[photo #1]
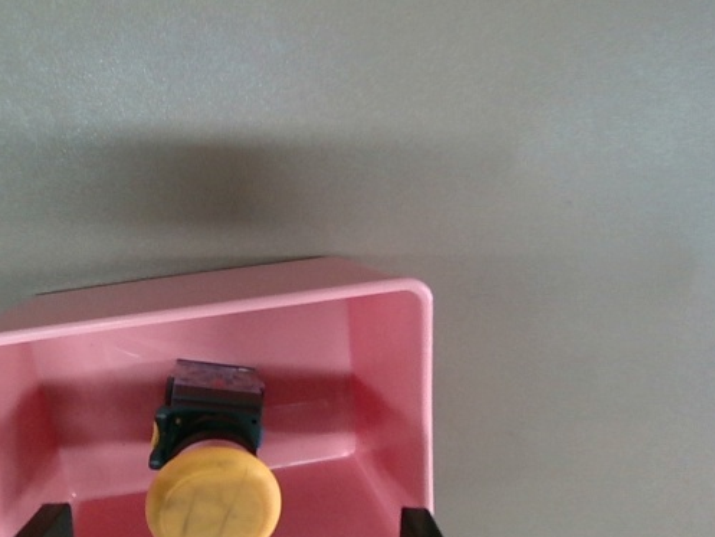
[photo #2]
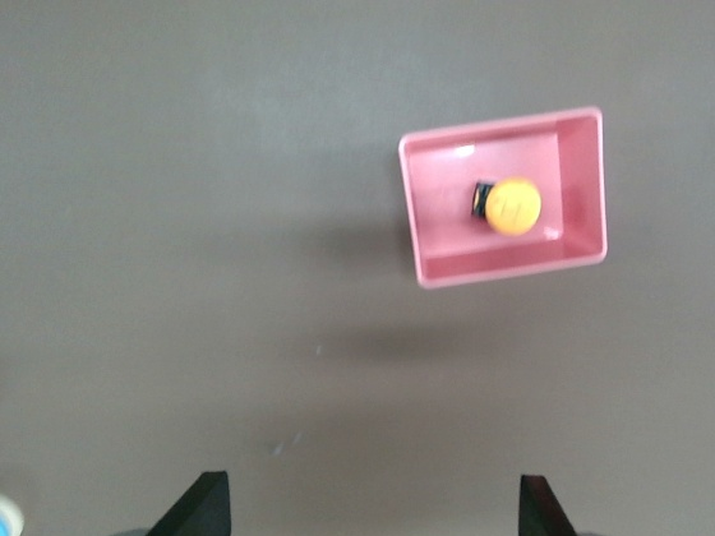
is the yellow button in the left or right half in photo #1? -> left
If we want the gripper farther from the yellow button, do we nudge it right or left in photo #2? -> left
